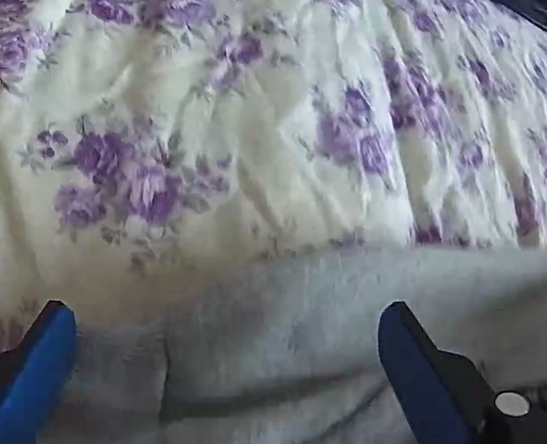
- What is the depth value of point (108,113)?
- around 159 mm
- How far off is point (330,217) from whoever took this picture?
- around 176 mm
- Camera-to-point (491,1) range?
- around 388 mm
